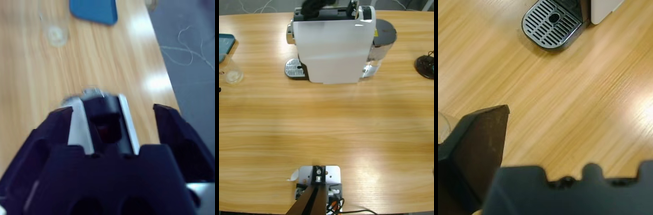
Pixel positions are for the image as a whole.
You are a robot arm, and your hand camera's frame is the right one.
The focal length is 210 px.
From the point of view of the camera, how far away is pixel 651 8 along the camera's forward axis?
0.356 meters

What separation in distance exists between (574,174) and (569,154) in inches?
1.24

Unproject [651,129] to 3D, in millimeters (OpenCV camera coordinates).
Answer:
(168, 35, 309)

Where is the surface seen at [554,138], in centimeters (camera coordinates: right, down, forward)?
(1.4, 5.1, 33.8)

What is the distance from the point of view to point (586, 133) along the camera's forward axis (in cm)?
33.0

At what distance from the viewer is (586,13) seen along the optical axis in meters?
0.329

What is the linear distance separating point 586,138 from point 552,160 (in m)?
0.064

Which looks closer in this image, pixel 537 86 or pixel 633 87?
pixel 633 87

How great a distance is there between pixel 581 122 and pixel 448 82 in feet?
0.771

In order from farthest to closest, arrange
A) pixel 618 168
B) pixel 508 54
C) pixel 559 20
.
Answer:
pixel 508 54 → pixel 559 20 → pixel 618 168

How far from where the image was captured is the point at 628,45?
1.145 feet

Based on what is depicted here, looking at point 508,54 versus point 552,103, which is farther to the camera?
point 508,54

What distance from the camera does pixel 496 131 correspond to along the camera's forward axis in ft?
0.371

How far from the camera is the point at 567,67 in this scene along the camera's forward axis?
36.2 cm

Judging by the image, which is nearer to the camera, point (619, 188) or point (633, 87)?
point (619, 188)

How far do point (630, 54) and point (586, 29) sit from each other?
89mm

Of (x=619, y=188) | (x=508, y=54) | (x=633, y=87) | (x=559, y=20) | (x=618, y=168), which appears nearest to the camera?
(x=619, y=188)

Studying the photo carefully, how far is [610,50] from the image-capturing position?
0.354 m

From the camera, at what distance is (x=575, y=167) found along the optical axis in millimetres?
321

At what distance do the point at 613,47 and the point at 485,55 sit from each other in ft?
0.729

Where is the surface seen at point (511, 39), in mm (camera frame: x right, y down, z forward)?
(-58, -118, 393)

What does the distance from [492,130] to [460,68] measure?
1.053 ft

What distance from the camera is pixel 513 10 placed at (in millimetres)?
405
